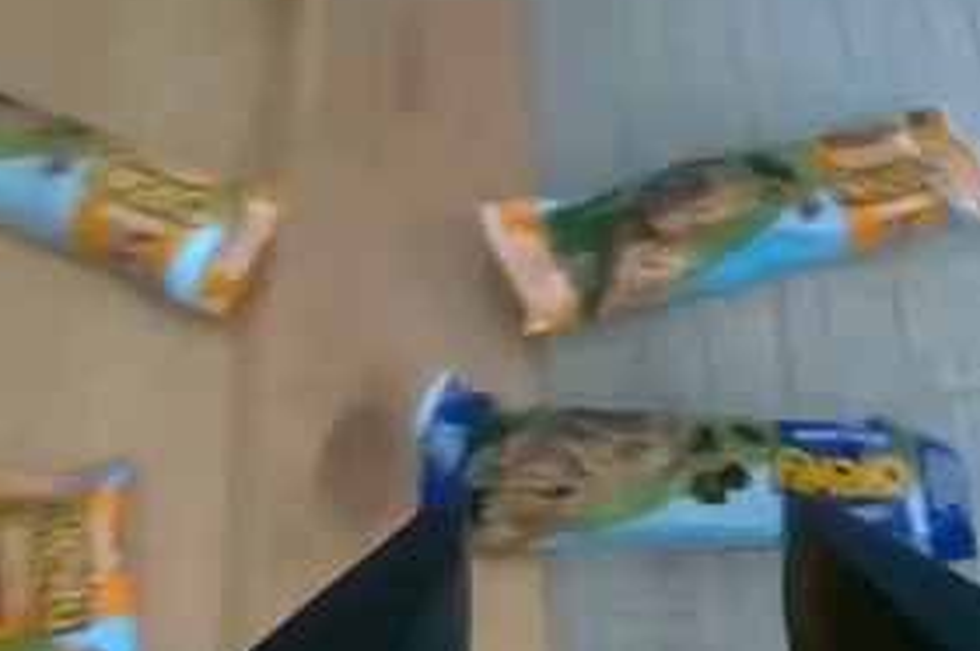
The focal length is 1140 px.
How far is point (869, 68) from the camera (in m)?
0.347
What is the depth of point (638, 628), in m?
0.265
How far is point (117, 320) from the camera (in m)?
0.297
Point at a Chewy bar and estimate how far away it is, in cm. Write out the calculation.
Pixel: (729, 222)
Opposite edges: (732, 154), (761, 276)
Size in pixels = √((761 - 732)² + (276 - 154)²) = 125 px
Physical size ≈ 3.4 cm
Distance from the camera = focal length · physical size / size in pixels = 1140 · 3.4 / 125 = 31.0 cm
